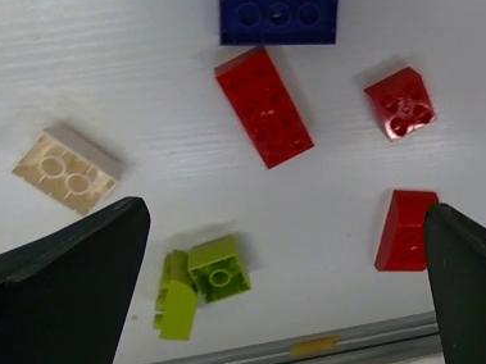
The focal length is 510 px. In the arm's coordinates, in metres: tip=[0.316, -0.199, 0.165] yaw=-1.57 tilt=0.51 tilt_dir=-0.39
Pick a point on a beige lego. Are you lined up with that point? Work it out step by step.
Beige lego: at (64, 165)
Spot straight below the gripper: (238, 87)
Offset right in the image ≈ -0.095 m
Offset up in the image ≈ -0.039 m
Image right, in the arm's axes = (cos(yaw), sin(yaw)) = (cos(-1.57), sin(-1.57)) = (0.001, -1.000)
Image up, in the arm's axes = (-sin(yaw), cos(yaw)) = (1.000, 0.001)
Move = offset right × image right + offset up × image up = -0.095 × (0.001, -1.000) + (-0.039) × (1.000, 0.001) = (-0.039, 0.095) m
Goal = tip + move = (0.316, -0.199) + (-0.039, 0.095) = (0.277, -0.104) m
Length of the move = √((-0.039)² + 0.095²) = 0.103 m
Lined up (within 0.02 m)? 0.103 ≥ 0.02, so no
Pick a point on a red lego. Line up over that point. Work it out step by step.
Red lego: at (250, 80)
Spot straight below the gripper: (238, 87)
Offset right in the image ≈ 0.007 m
Offset up in the image ≈ 0.004 m
Image right, in the arm's axes = (cos(yaw), sin(yaw)) = (cos(-1.57), sin(-1.57)) = (0.001, -1.000)
Image up, in the arm's axes = (-sin(yaw), cos(yaw)) = (1.000, 0.001)
Move = offset right × image right + offset up × image up = 0.007 × (0.001, -1.000) + 0.004 × (1.000, 0.001) = (0.004, -0.007) m
Goal = tip + move = (0.316, -0.199) + (0.004, -0.007) = (0.320, -0.206) m
Length of the move = √(0.004² + (-0.007)²) = 0.008 m
Already lined up (within 0.02 m)? 0.008 < 0.02, so yes
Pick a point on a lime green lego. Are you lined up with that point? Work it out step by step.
Lime green lego: at (218, 272)
Spot straight below the gripper: (238, 87)
Offset right in the image ≈ -0.017 m
Offset up in the image ≈ -0.123 m
Image right, in the arm's axes = (cos(yaw), sin(yaw)) = (cos(-1.57), sin(-1.57)) = (0.001, -1.000)
Image up, in the arm's axes = (-sin(yaw), cos(yaw)) = (1.000, 0.001)
Move = offset right × image right + offset up × image up = -0.017 × (0.001, -1.000) + (-0.123) × (1.000, 0.001) = (-0.123, 0.017) m
Goal = tip + move = (0.316, -0.199) + (-0.123, 0.017) = (0.193, -0.182) m
Length of the move = √((-0.123)² + 0.017²) = 0.124 m
Lined up (within 0.02 m)? 0.124 ≥ 0.02, so no
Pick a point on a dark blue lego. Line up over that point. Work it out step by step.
Dark blue lego: at (262, 14)
Spot straight below the gripper: (238, 87)
Offset right in the image ≈ 0.015 m
Offset up in the image ≈ 0.036 m
Image right, in the arm's axes = (cos(yaw), sin(yaw)) = (cos(-1.57), sin(-1.57)) = (0.001, -1.000)
Image up, in the arm's axes = (-sin(yaw), cos(yaw)) = (1.000, 0.001)
Move = offset right × image right + offset up × image up = 0.015 × (0.001, -1.000) + 0.036 × (1.000, 0.001) = (0.036, -0.015) m
Goal = tip + move = (0.316, -0.199) + (0.036, -0.015) = (0.352, -0.214) m
Length of the move = √(0.036² + (-0.015)²) = 0.039 m
Already lined up (within 0.02 m)? 0.039 ≥ 0.02, so no
